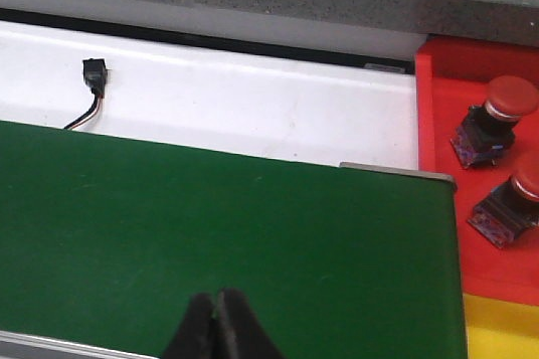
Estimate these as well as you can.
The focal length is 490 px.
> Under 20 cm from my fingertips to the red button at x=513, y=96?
Nope
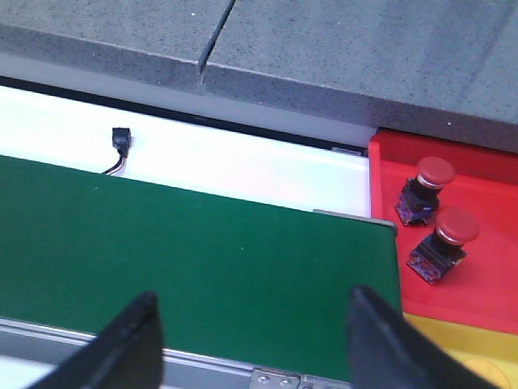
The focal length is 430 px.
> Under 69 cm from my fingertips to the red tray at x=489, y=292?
Yep
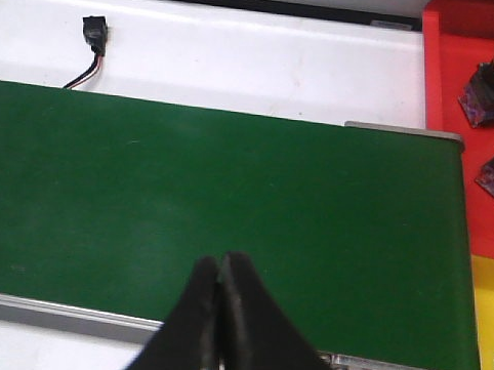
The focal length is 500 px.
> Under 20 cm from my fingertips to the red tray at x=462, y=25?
Nope
